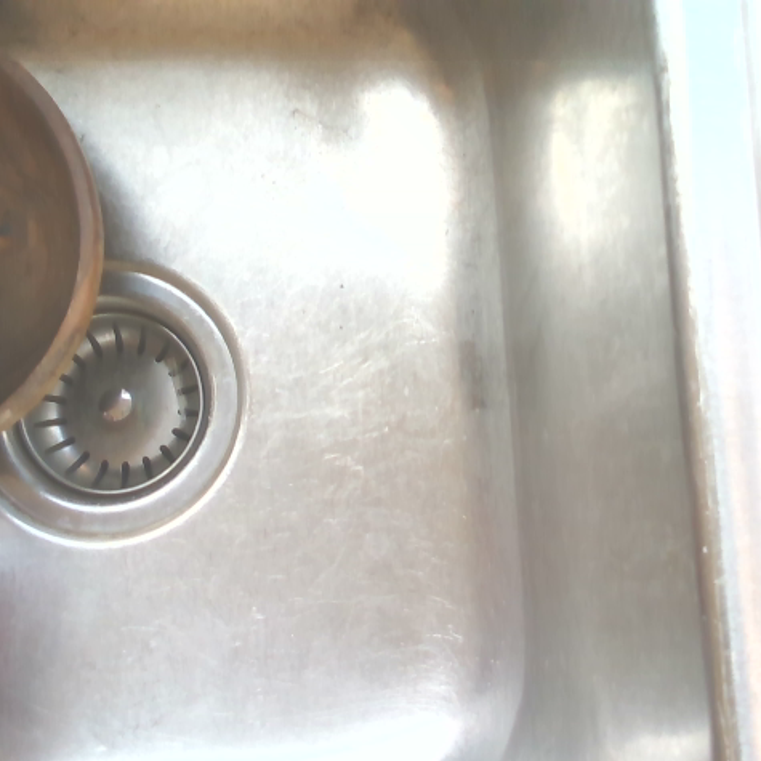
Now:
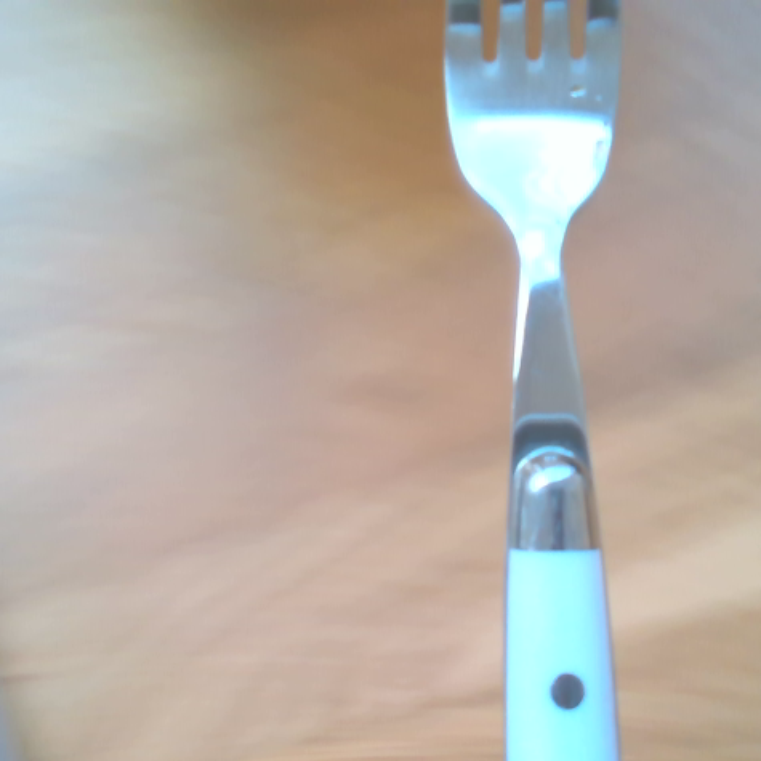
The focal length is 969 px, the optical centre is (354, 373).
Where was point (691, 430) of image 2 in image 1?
out of view
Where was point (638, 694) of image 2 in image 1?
out of view
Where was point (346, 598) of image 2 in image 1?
out of view
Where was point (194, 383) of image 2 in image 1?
out of view
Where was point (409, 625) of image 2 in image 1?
out of view
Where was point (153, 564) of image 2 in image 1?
out of view
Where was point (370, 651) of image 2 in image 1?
out of view
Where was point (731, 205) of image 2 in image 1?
out of view
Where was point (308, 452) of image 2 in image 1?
out of view
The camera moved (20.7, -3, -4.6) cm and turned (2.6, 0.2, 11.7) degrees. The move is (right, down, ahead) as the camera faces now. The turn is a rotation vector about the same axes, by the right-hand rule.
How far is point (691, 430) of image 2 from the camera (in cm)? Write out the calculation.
In image 1: out of view, so can't triangulate
Depth ≈ 25.1 cm
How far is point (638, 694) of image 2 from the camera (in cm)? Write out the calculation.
In image 1: out of view, so can't triangulate
Depth ≈ 24.6 cm
